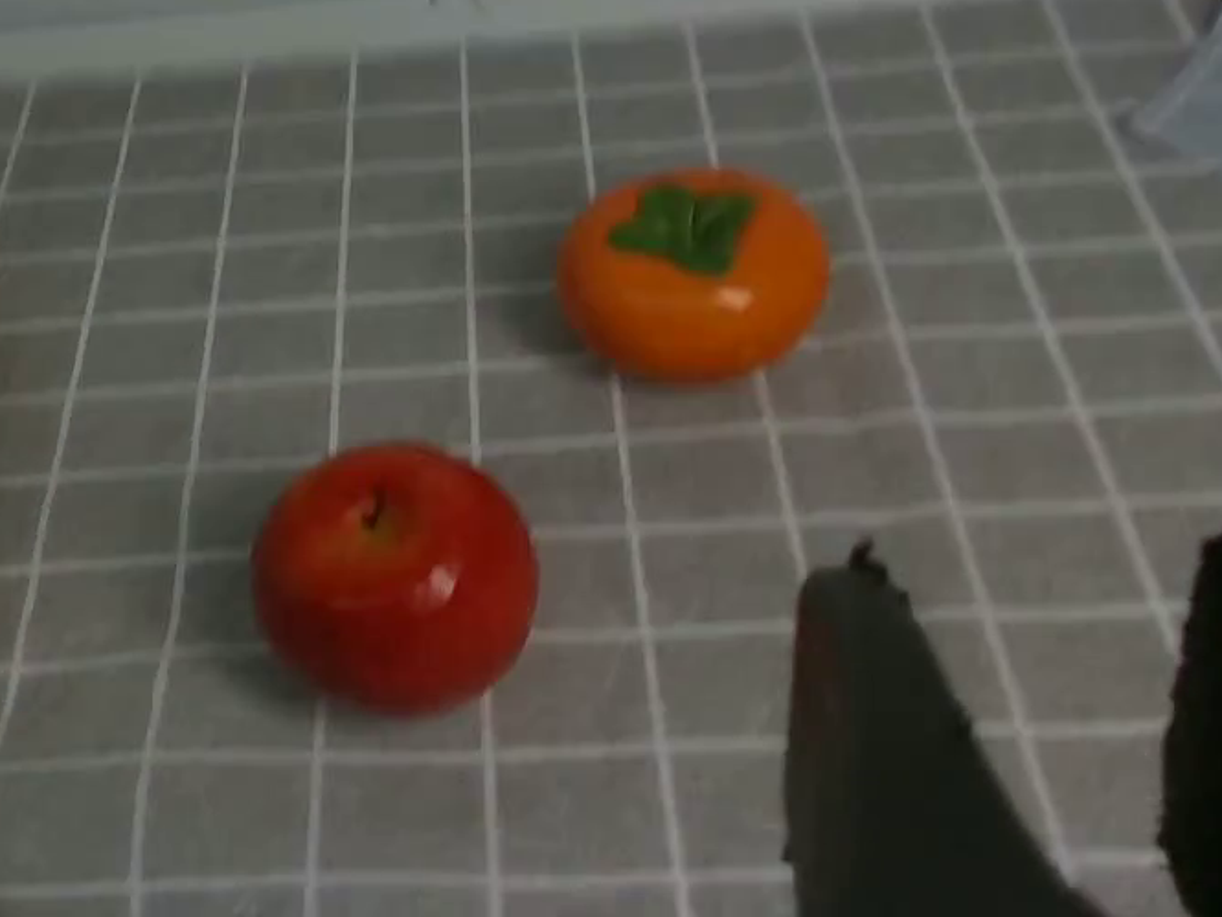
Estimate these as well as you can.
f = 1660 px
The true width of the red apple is 3.1 inches.
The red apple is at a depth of 17.2 inches.
